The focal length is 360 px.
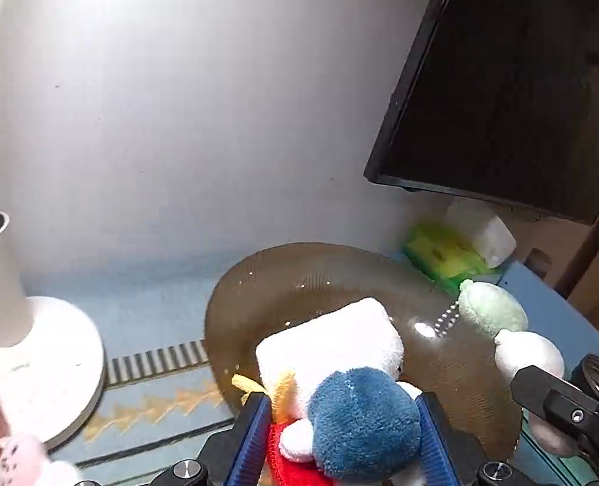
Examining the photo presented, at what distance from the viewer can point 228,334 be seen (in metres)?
0.267

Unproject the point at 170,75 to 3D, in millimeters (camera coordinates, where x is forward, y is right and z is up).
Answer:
(275, -112, 147)

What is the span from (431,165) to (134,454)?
35.7cm

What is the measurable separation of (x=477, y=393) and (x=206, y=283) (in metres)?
0.294

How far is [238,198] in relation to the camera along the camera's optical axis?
14.99 inches

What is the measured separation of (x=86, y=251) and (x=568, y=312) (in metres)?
0.620

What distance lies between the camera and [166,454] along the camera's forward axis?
0.690ft

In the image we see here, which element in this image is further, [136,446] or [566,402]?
[136,446]

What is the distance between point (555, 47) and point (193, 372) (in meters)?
0.528

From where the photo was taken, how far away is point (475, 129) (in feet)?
1.102

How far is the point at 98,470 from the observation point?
0.596 ft

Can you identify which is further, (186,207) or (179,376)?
(186,207)

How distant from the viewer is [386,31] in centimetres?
34.6

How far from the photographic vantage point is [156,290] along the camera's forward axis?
0.350 metres

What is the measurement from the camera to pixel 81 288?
1.037 feet

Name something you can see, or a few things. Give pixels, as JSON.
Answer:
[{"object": "white desk lamp", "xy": [26, 350]}, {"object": "amber glass plate", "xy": [284, 291]}, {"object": "pink plush", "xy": [29, 473]}]

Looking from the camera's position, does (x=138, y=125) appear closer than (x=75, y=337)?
No

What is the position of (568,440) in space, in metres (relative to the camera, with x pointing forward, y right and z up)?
(0.107, 0.116, -0.081)
